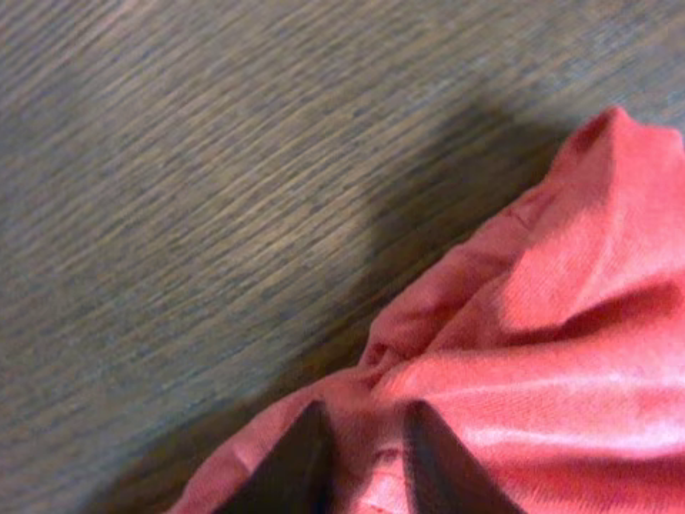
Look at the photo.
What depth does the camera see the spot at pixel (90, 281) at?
0.123 meters
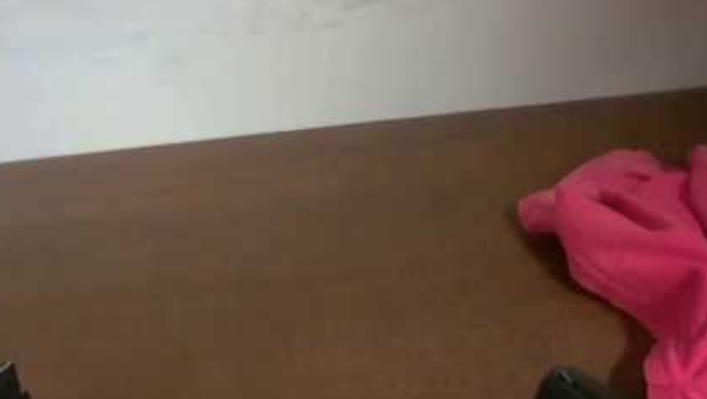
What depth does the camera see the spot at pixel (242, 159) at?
0.562 meters
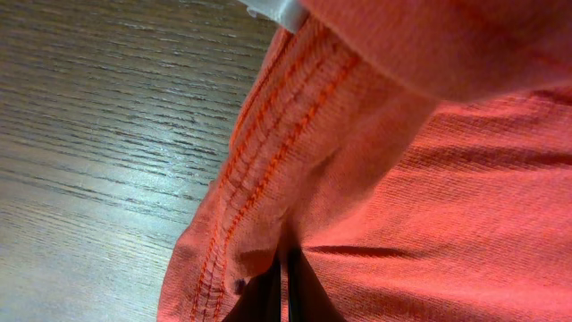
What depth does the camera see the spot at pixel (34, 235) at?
0.131 meters
